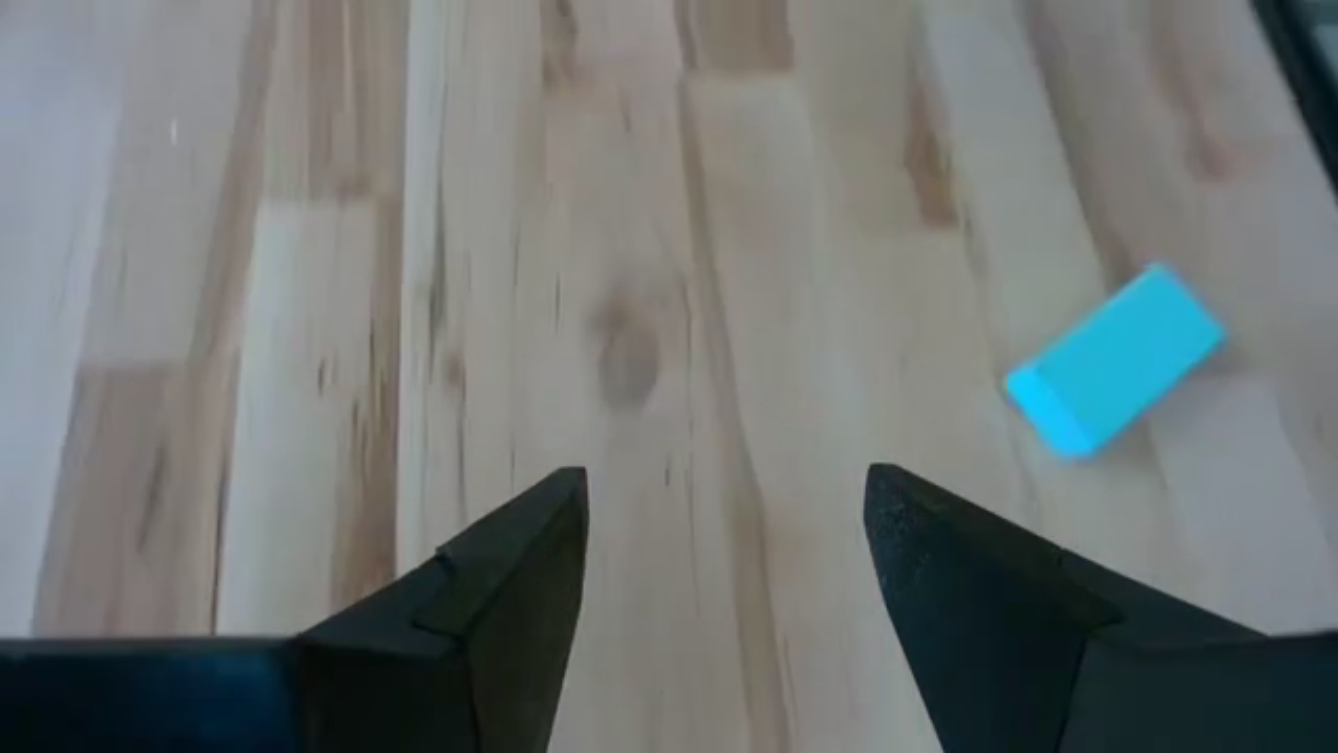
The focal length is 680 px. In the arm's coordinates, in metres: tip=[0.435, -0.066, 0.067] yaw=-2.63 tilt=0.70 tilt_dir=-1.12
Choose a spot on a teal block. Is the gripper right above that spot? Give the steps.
Teal block: at (1083, 388)
Spot straight below the gripper: (696, 552)
Offset right in the picture ~ 0.110 m
Offset up in the picture ~ 0.044 m
Picture right, in the arm's axes = (cos(yaw), sin(yaw)) = (cos(-2.63), sin(-2.63)) = (-0.872, -0.490)
Picture up, in the arm's axes = (-sin(yaw), cos(yaw)) = (0.490, -0.872)
Move = offset right * picture right + offset up * picture up = 0.110 * (-0.872, -0.490) + 0.044 * (0.490, -0.872) = (-0.074, -0.092) m
Target = tip + move = (0.435, -0.066) + (-0.074, -0.092) = (0.361, -0.158) m
Distance to move = sqrt((-0.074)**2 + (-0.092)**2) = 0.118 m
Lined up (within 0.02 m)? 0.118 >= 0.02, so no
